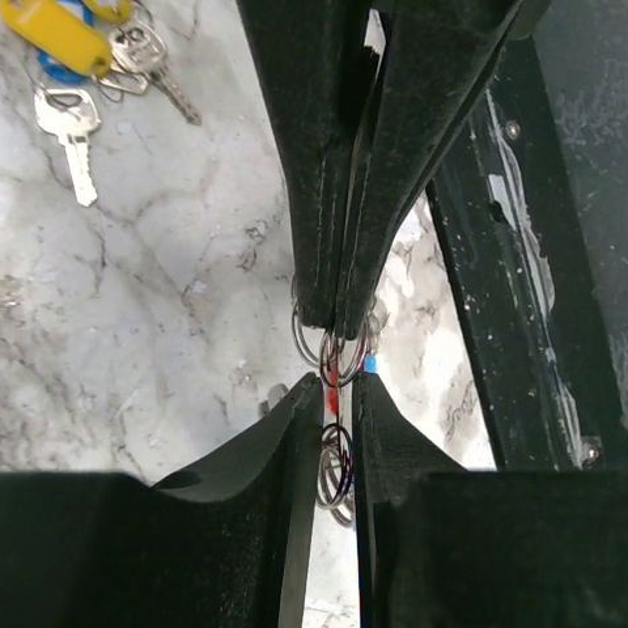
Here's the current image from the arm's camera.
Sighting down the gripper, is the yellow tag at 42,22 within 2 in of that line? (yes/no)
No.

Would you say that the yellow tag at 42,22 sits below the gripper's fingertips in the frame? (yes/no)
No.

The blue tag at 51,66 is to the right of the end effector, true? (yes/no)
No.

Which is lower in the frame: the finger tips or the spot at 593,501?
The spot at 593,501.

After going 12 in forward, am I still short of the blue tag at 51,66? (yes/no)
No.

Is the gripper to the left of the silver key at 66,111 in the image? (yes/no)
No.

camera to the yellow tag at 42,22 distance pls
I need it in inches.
Roughly 8.8 in.

